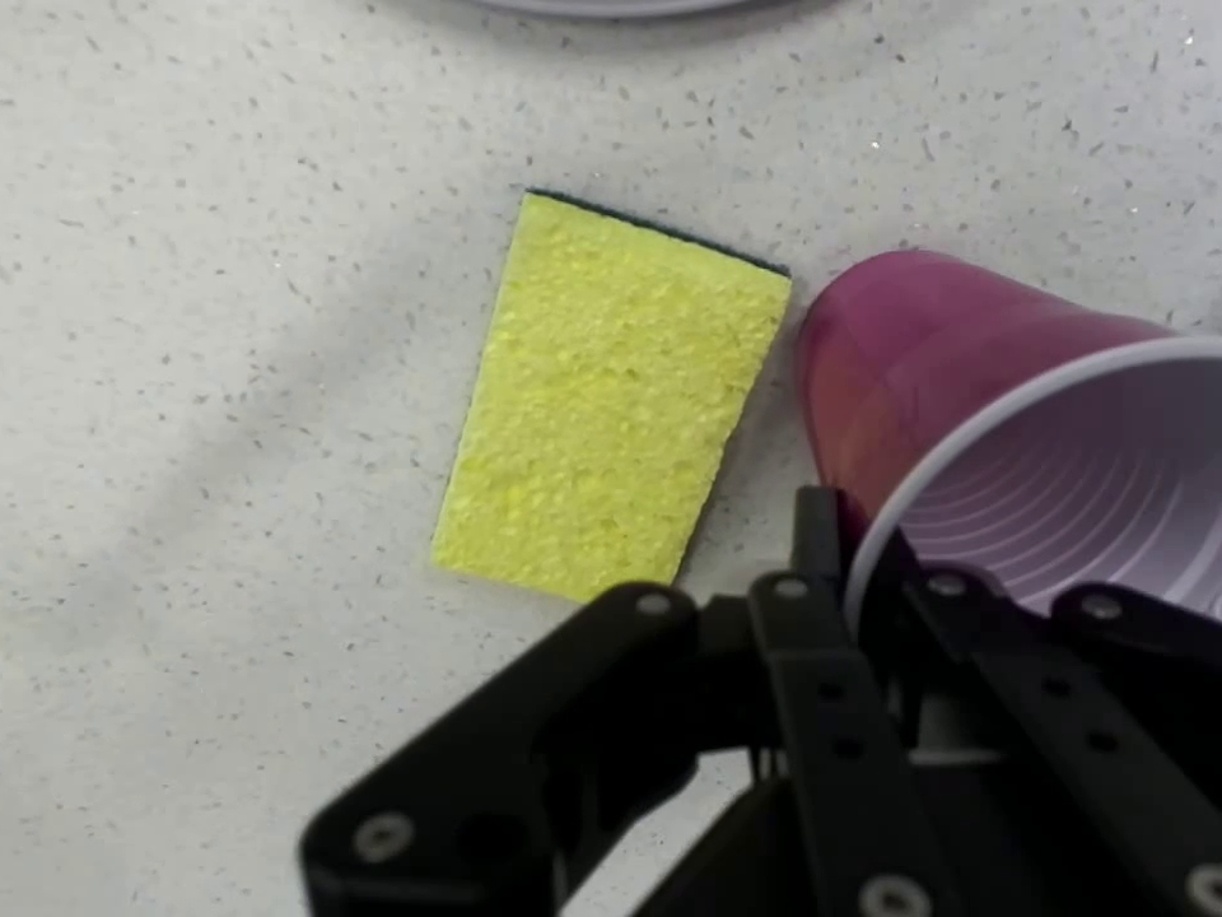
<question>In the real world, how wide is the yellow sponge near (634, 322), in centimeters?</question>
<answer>About 6.6 cm across.</answer>
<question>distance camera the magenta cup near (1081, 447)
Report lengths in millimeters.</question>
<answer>The magenta cup near (1081, 447) sits about 207 mm away.</answer>
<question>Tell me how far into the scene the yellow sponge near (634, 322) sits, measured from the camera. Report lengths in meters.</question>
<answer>It's 0.230 m away.</answer>
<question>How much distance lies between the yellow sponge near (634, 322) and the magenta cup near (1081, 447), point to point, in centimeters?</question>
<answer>I'd say 10.7 cm.</answer>
